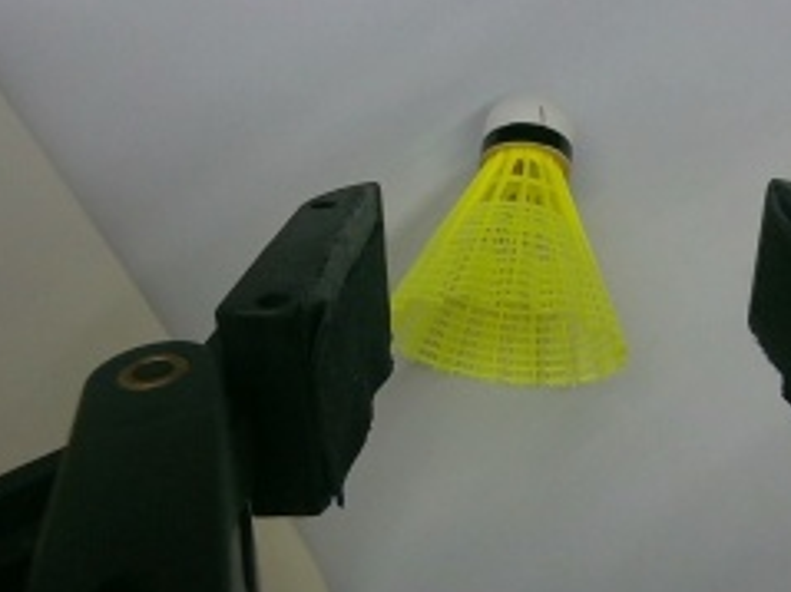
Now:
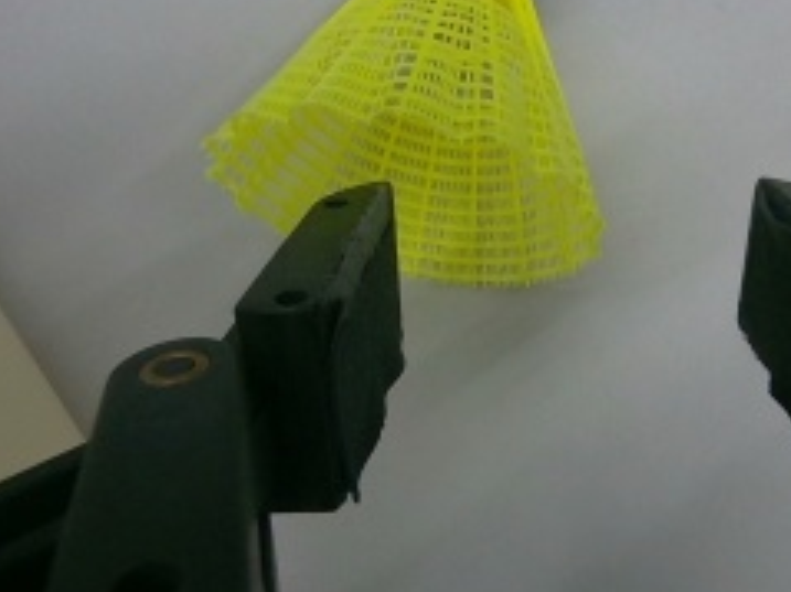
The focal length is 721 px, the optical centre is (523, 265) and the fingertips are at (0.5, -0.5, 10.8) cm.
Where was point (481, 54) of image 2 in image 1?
[542, 249]
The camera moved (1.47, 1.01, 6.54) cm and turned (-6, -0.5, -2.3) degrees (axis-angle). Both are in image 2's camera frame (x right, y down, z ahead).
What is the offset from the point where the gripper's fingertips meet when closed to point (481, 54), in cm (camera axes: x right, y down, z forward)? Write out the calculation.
Same point in image 1: (542, 249)
Lens distortion: small
With the camera's turn undone = (542, 249) rotated by (6, 0.5, 2.3) degrees = (551, 174)
Disparity in y = 174 - 54 = 120 px
Pixels from centre = 174 - 265 = -91 px
Depth = (focal length × move down - pixels from centre × move ahead) / disparity = (721 × 1.01 - (-91) × 6.54) / 120 = (728.21 - (-595.14)) / 120 = 1323.35 / 120 = 11.0 cm
Right of the camera = (x - centre x) × depth / focal length = (481 - 523) × 11.0 / 721 = -0.6 cm
Down from the camera = (y - centre y) × depth / focal length = (54 - 265) × 11.0 / 721 = -3.2 cm
From the fingertips = (right, down, depth) - fingertips = (-0.6, -3.2, 11.0) - (0.5, -0.5, 10.8) = (-1.1, -2.7, 0.2) cm
Between the fingers? no
